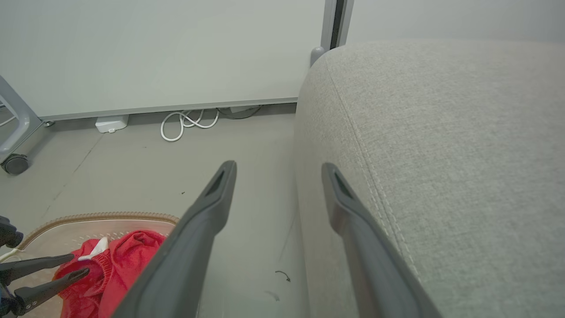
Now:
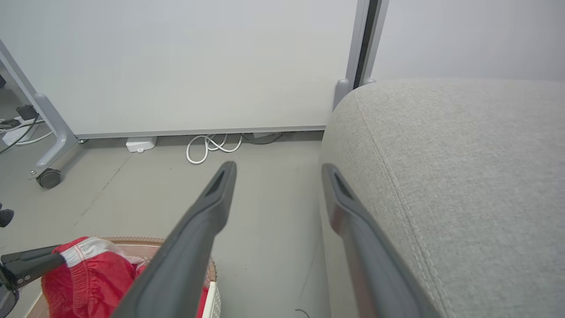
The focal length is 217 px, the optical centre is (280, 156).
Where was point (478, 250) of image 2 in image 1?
[430, 187]
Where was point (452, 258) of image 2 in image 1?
[406, 195]
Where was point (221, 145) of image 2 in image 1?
[197, 121]
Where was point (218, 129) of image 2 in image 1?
[194, 104]
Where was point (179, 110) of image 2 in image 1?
[149, 85]
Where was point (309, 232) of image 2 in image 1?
[288, 201]
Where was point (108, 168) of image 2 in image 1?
[78, 150]
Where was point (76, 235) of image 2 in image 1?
[49, 219]
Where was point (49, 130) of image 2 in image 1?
[11, 115]
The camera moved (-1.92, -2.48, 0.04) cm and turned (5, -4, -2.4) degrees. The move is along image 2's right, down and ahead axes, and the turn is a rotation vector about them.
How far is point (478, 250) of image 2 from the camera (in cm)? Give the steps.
Same point in image 1: (430, 187)
Lens distortion: too large to triangulate
Estimated depth ≈ 13.9 cm
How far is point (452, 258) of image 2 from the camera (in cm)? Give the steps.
Same point in image 1: (406, 195)
Lens distortion: too large to triangulate
Estimated depth ≈ 14.3 cm
